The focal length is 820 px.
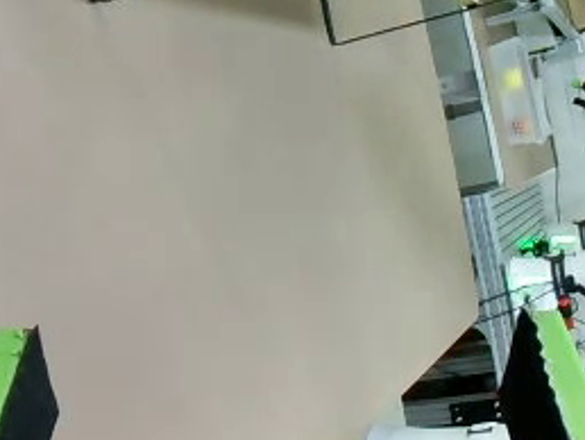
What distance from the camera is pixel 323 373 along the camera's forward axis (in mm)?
708

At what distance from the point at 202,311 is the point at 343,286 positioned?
0.814 feet

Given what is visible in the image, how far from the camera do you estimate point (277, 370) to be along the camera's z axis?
63.8cm

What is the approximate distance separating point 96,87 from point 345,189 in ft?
1.242

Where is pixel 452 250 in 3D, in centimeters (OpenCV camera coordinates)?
(22.3, 4.5, 113.3)

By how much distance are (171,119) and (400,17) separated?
61.9 cm

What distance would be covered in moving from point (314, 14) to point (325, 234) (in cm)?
23.0

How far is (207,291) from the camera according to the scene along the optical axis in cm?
56.3

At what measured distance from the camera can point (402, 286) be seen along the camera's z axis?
0.923 m

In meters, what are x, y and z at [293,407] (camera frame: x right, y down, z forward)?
(0.002, 0.152, 0.654)

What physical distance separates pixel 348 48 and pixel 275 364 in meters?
0.394

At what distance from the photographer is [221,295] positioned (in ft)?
1.897

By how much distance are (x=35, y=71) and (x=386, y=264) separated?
0.530 metres

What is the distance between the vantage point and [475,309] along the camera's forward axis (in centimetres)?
120.1

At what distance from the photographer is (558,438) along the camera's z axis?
0.115 meters

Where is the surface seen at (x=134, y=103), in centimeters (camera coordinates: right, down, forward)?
(-10.1, -7.4, 51.6)

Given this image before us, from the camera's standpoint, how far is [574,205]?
11.229 feet

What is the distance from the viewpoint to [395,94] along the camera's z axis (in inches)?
39.67
